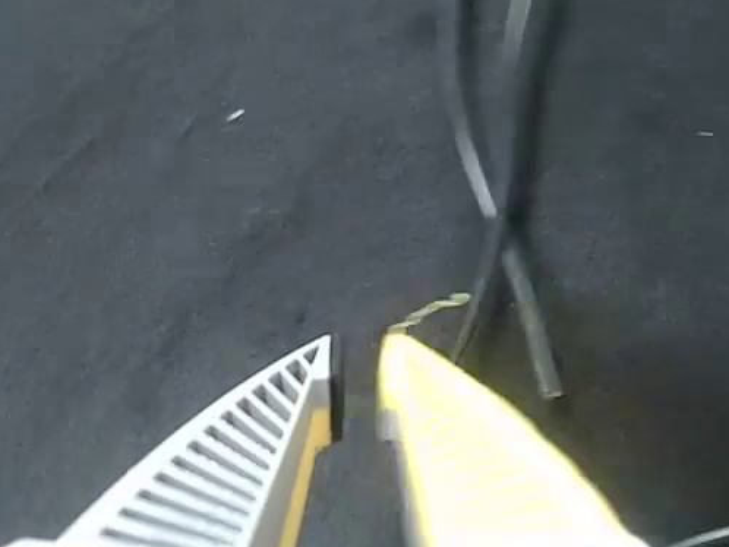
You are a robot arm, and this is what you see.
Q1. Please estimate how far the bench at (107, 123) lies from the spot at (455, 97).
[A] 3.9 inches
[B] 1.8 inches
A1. A

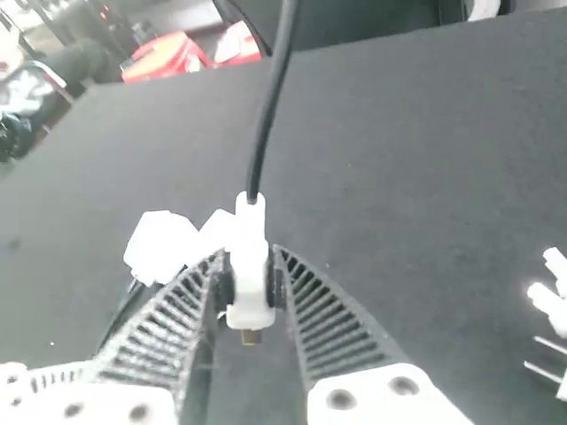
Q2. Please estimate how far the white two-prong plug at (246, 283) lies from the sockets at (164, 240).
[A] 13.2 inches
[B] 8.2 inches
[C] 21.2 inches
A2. B

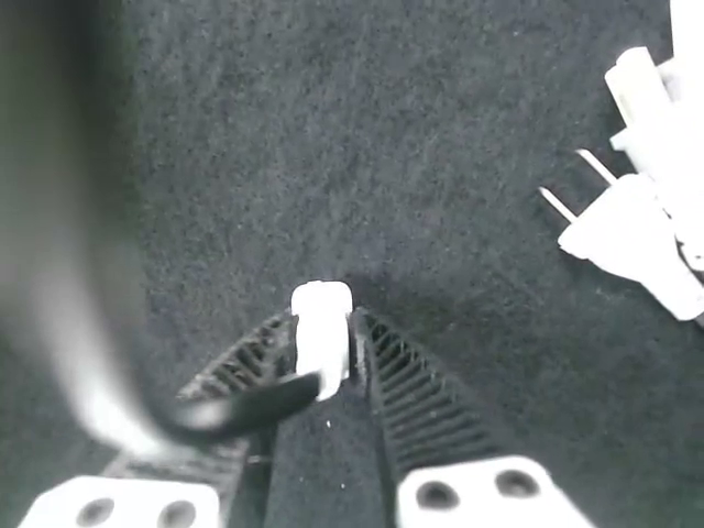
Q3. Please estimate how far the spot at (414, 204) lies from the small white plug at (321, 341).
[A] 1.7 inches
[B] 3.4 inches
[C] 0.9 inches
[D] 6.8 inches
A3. A

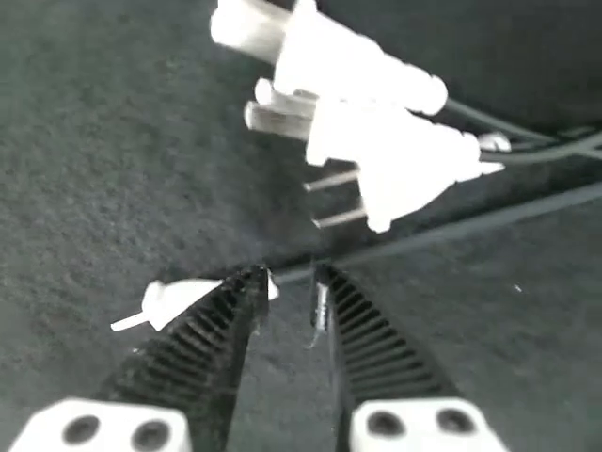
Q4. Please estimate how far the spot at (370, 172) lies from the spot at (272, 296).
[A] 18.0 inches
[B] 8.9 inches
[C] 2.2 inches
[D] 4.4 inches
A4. C

